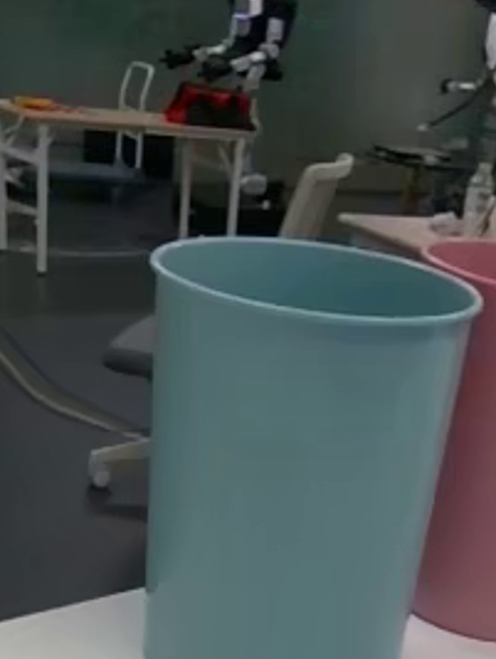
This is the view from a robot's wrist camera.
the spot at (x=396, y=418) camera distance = 394 mm
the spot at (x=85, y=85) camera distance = 5313 mm
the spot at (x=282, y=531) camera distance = 404 mm
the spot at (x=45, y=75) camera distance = 5244 mm
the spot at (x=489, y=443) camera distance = 497 mm
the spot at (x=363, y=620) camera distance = 432 mm
